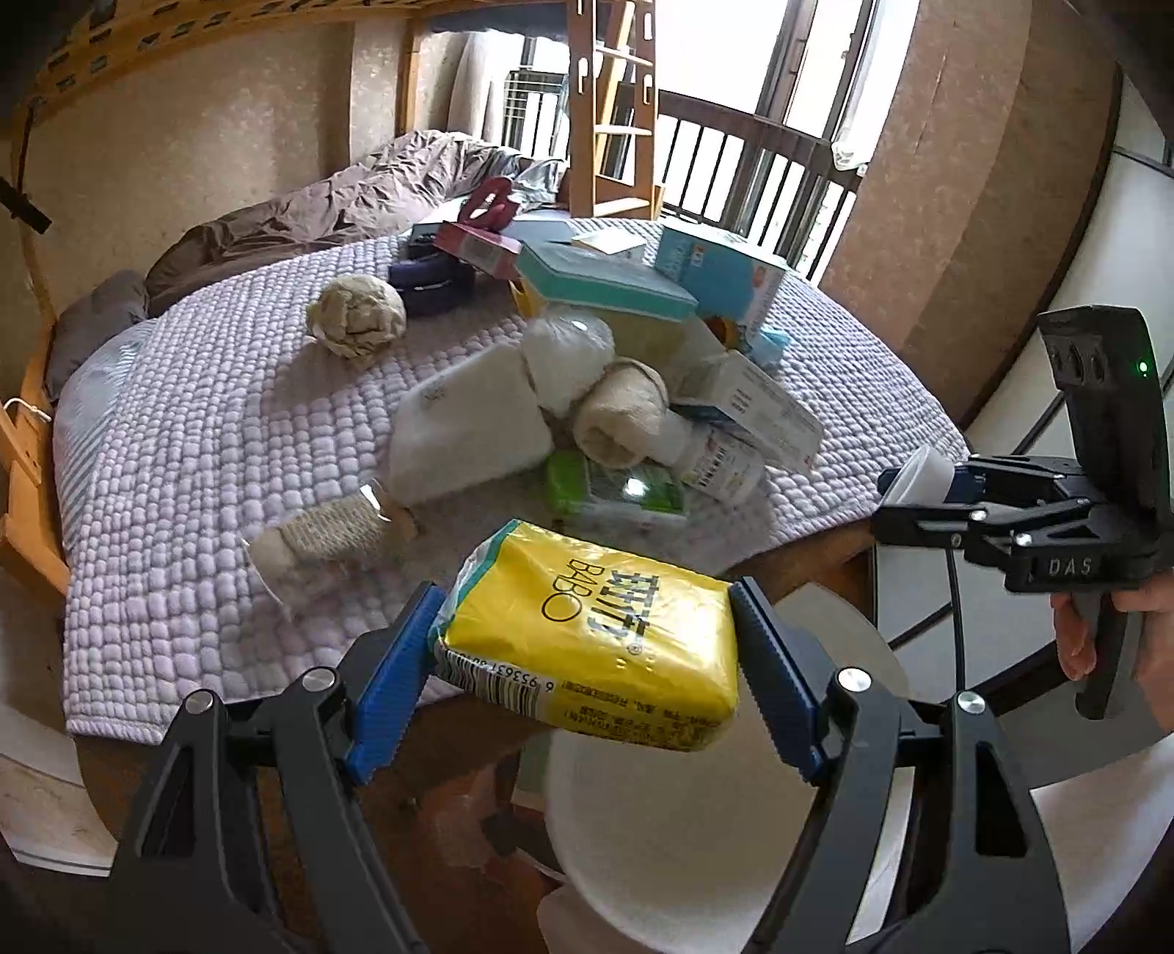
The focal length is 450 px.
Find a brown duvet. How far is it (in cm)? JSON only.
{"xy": [385, 194], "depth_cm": 137.5}
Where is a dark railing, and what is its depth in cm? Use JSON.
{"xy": [764, 180], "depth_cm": 151.4}
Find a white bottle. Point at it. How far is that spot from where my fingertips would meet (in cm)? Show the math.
Where the fingertips would meet: at (581, 597), depth ≈ 13.1 cm
White bottle: at (706, 459), depth ≈ 19.8 cm
Forward = object depth − fingertip depth = 19.8 − 13.1 = 6.7 cm
Right of the fingertips ≈ 5.6 cm
Down from the fingertips ≈ -4.4 cm
Distance = √(forward² + right² + down²) = √(6.7² + 5.6² + (-4.4)²) = 9.8 cm
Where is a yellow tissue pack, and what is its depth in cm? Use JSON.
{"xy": [572, 634], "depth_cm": 8.6}
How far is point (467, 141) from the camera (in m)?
1.595
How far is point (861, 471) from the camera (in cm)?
25.5
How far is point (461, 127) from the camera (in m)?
1.812
